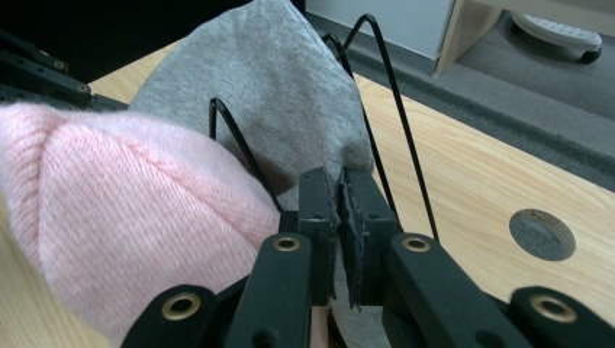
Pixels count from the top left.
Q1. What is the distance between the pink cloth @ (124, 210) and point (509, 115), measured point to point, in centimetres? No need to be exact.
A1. 138

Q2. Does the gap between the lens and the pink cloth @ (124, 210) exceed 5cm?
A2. Yes

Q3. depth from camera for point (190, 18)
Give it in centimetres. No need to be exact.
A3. 141

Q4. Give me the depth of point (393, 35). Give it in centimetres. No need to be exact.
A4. 140

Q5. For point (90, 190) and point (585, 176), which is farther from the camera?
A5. point (585, 176)

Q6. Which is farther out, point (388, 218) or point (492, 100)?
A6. point (492, 100)

